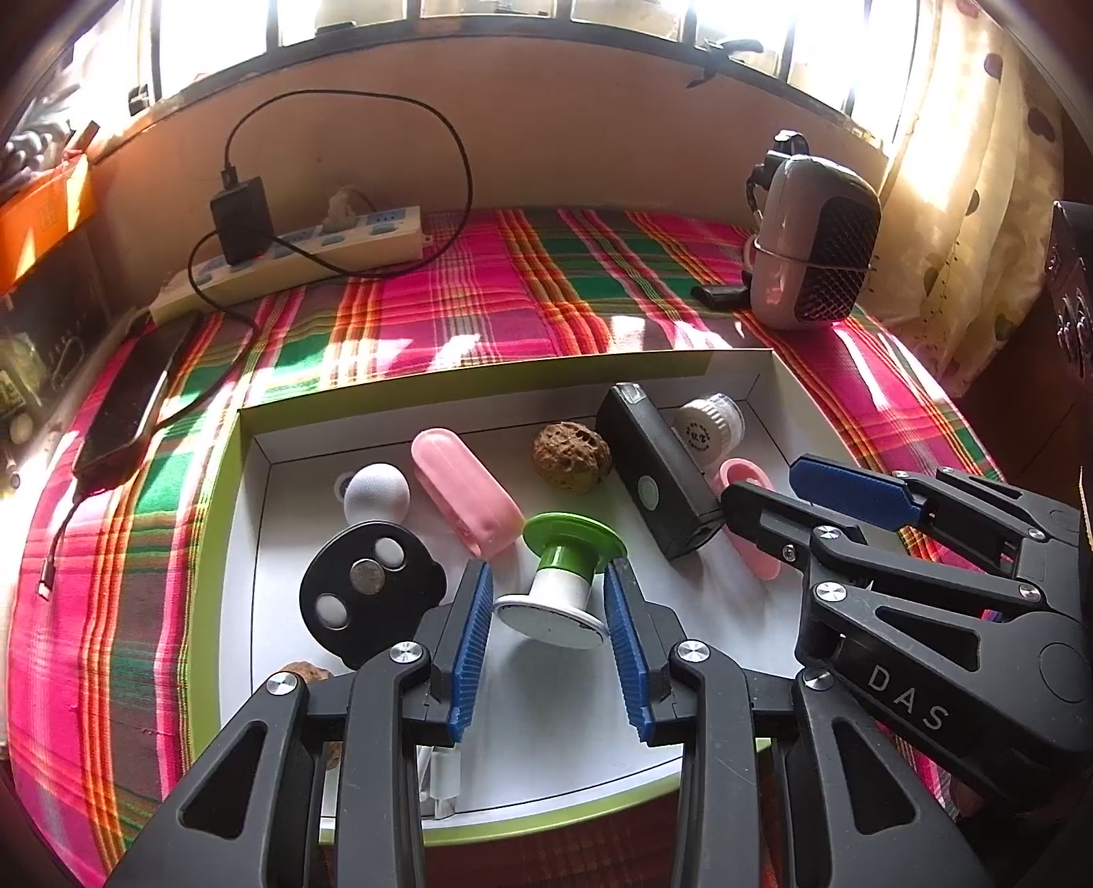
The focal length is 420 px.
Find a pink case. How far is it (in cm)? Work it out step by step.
Position in the image: (457, 482)
Edge pixels: (420, 433), (507, 546)
Size in the image = √((507 - 420)² + (546 - 433)²) = 143 px
Physical size ≈ 4.8 cm
Distance = focal length × physical size / size in the image = 420 × 4.8 / 143 = 14.1 cm
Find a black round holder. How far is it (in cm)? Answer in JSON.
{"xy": [374, 580], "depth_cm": 10.9}
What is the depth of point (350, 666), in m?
0.104
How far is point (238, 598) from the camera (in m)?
0.111
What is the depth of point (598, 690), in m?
0.118
